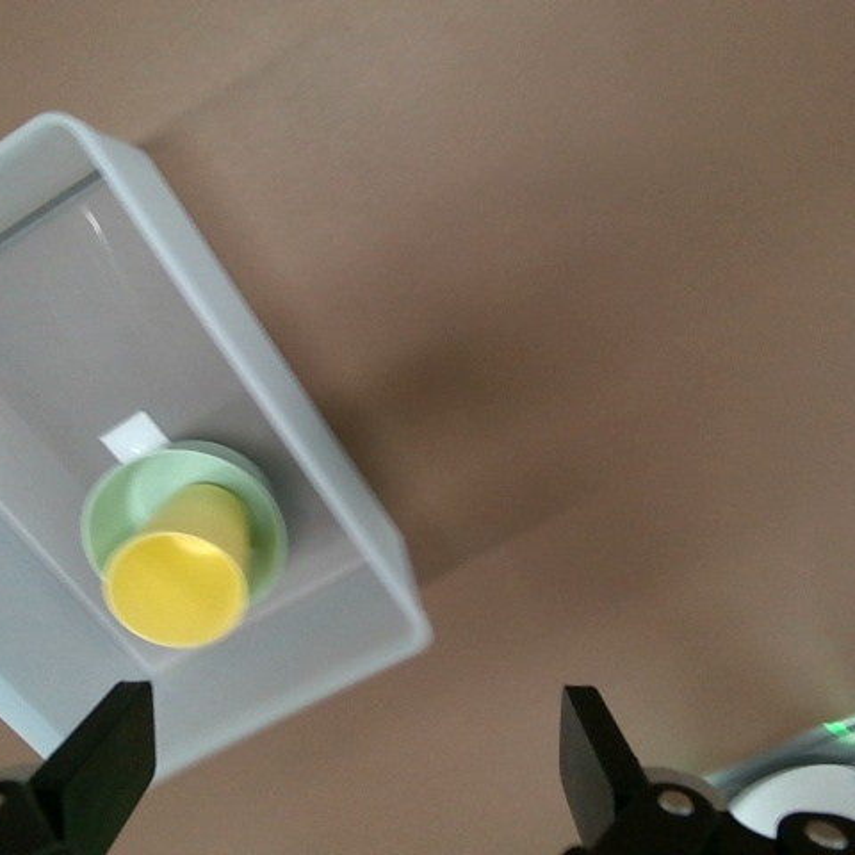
- Which one is closer to the fingertips here, the bowl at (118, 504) or the bin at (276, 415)?
- The bin
- what depth is the cup at
[meters]
- About 0.385 m
- Is the cup to your left, gripper-wise?
- Yes
